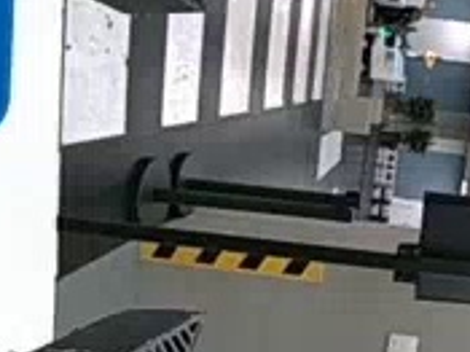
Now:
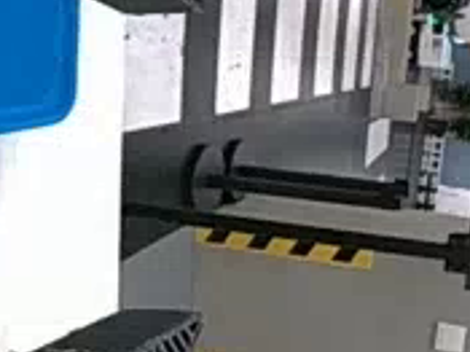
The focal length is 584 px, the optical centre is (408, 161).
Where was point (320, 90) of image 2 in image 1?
[271, 102]
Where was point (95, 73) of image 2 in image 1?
[29, 84]
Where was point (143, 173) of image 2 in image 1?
[84, 187]
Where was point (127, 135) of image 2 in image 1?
[66, 148]
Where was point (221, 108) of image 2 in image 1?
[168, 121]
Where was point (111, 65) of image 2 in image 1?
[47, 76]
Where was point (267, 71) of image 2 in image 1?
[215, 83]
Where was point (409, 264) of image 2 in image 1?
[360, 275]
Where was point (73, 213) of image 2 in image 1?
[6, 224]
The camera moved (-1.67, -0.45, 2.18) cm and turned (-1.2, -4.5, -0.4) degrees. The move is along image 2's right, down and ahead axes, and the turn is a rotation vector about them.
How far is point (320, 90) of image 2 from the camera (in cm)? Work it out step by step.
Match in image 1: (271, 102)
Lens distortion: small
Without the rotation = (271, 102) rotated by (1.2, 4.5, 0.4) degrees = (319, 90)
Shift in x = 319 - 320 = -1 px, too small to triangulate
Depth by eye: about 440.9 cm
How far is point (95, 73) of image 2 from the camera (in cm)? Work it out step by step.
Match in image 1: (29, 84)
Lens distortion: small
Without the rotation = (29, 84) rotated by (1.2, 4.5, 0.4) degrees = (91, 73)
Shift in x = 91 - 95 = -4 px, too small to triangulate
Depth by eye: about 54.6 cm
